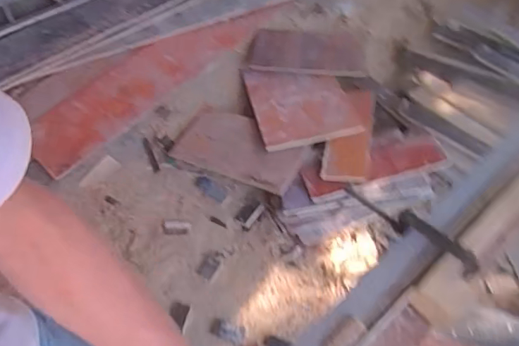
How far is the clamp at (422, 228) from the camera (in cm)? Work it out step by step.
Edge pixels: (348, 185), (477, 273)
Real size ≈ 22.8 cm
Apparent size = √((477 − 348)² + (273 − 185)²) = 156 px
Focal length ≈ 460 px
Distance = focal length × real size / apparent size = 460 × 22.8 / 156 = 67.2 cm
